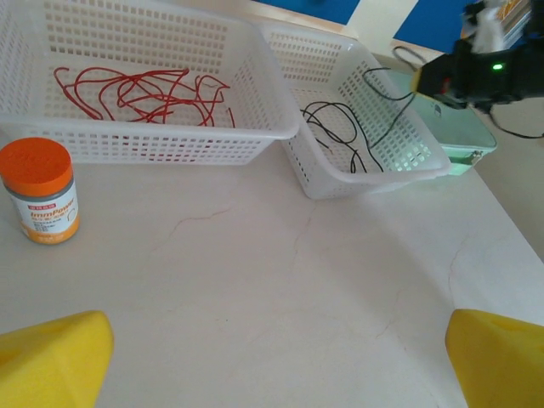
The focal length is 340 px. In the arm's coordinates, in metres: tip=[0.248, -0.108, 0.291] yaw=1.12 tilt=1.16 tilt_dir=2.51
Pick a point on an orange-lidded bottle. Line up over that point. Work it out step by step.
Orange-lidded bottle: at (40, 190)
Where the gripper would land: below the image
Error right in the image ≈ -0.139 m
Error up in the image ≈ 0.147 m
Image right, in the arm's axes = (cos(yaw), sin(yaw)) = (cos(1.12), sin(1.12)) = (0.436, 0.900)
Image up, in the arm's axes = (-sin(yaw), cos(yaw)) = (-0.900, 0.436)
Move = error right * image right + error up * image up = -0.139 * (0.436, 0.900) + 0.147 * (-0.900, 0.436) = (-0.193, -0.061) m
Target = tip + move = (0.248, -0.108) + (-0.193, -0.061) = (0.055, -0.169) m
Distance to move = sqrt((-0.193)^2 + (-0.061)^2) = 0.202 m
Lined up to begin with (within 0.02 m)? 0.202 >= 0.02, so no
